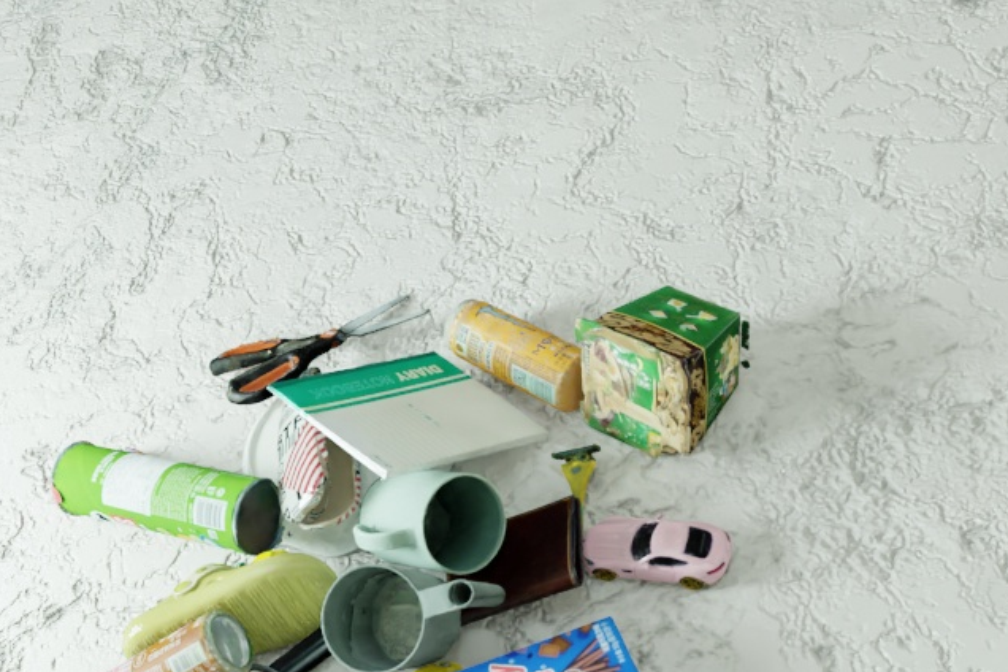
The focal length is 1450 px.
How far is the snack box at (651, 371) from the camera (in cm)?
124.3
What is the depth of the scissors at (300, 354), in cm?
140.6
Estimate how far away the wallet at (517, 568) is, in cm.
119.0
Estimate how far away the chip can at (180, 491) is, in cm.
129.8
